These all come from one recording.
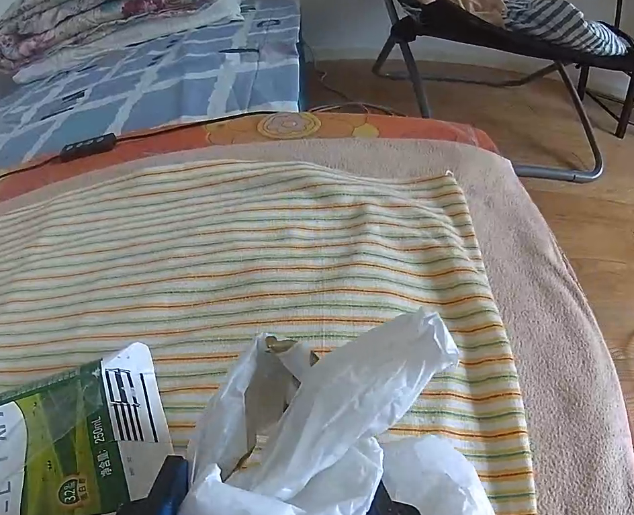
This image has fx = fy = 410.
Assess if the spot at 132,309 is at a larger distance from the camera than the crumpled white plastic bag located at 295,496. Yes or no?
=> yes
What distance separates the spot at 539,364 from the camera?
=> around 18.8cm
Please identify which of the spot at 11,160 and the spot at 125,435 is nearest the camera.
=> the spot at 125,435
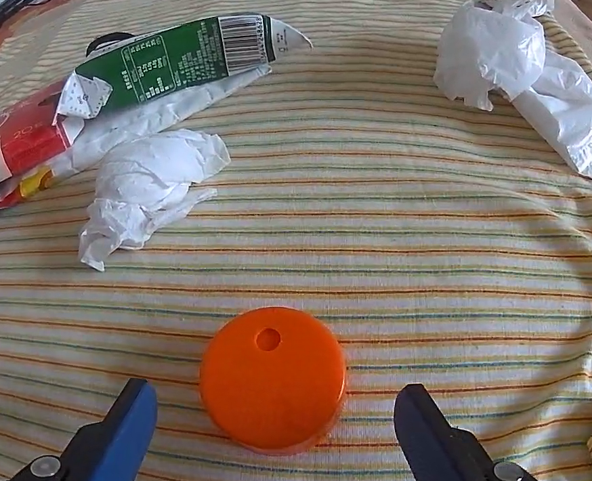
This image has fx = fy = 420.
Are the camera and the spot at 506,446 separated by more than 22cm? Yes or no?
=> no
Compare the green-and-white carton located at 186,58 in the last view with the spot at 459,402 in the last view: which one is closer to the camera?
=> the spot at 459,402 in the last view
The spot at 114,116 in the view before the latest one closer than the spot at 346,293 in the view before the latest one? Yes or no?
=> no
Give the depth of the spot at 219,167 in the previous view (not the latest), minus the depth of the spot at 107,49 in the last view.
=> 10.4cm
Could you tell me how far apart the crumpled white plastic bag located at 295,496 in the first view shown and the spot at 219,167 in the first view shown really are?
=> around 24.6cm
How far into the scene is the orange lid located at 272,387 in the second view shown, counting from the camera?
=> around 11.5cm
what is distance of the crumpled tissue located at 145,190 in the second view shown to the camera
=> around 15.6cm
